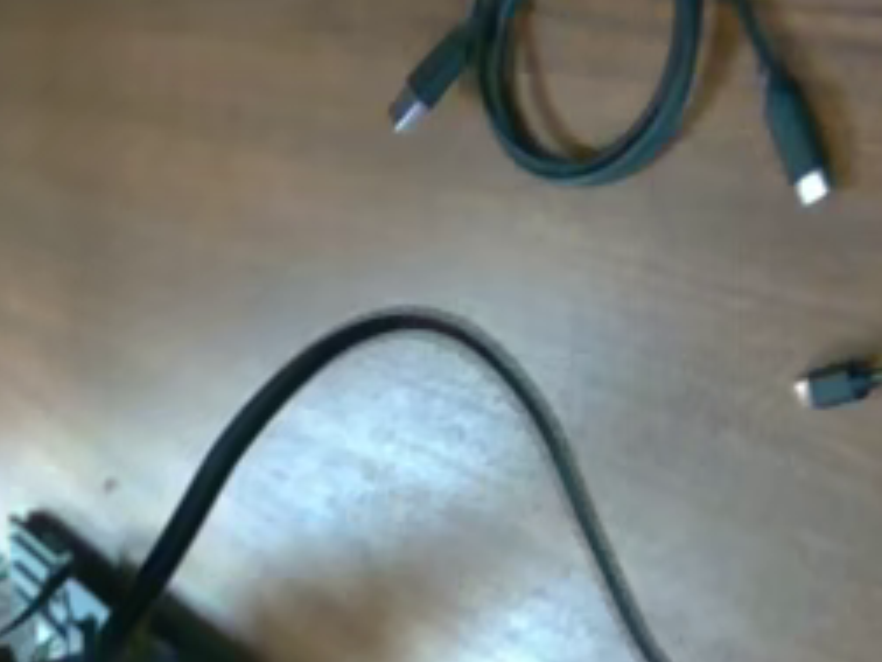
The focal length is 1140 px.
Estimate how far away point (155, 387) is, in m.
0.621
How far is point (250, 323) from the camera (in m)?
0.539
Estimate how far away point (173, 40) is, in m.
0.553
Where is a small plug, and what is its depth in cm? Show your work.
Location: (442, 61)
Endpoints: (393, 117), (467, 43)
Apparent size = sqrt((467 - 393)^2 + (117 - 43)^2) = 105 px
True size: about 3.6 cm
Distance from the camera = focal length * true size / apparent size = 1140 * 3.6 / 105 = 39.1 cm
